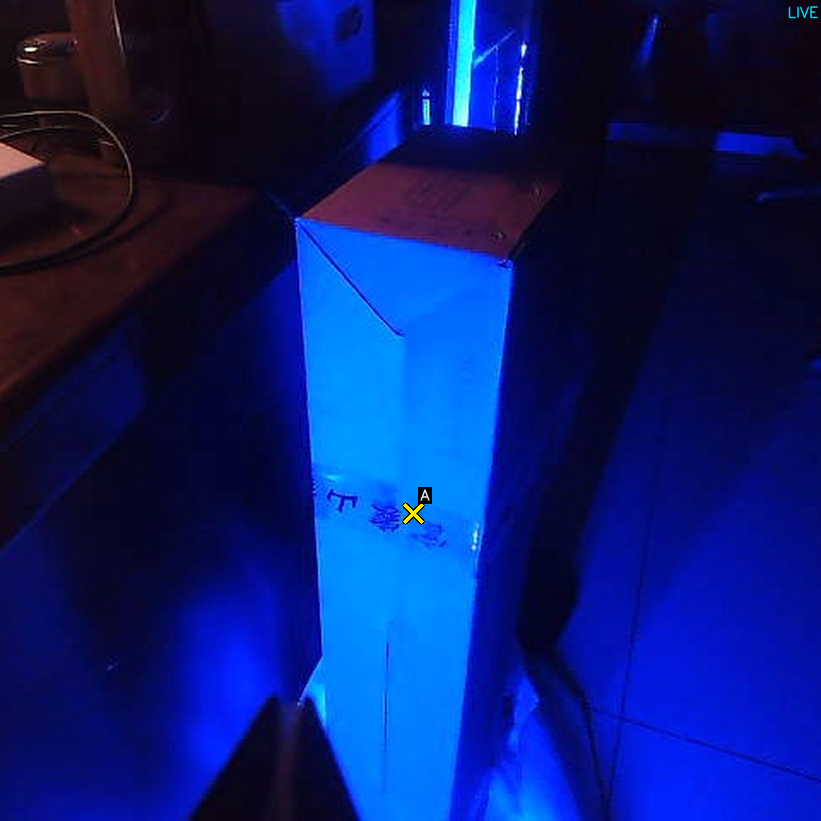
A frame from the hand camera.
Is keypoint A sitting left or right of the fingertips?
Pretty sure it's right.
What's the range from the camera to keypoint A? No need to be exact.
It's 18 inches away.
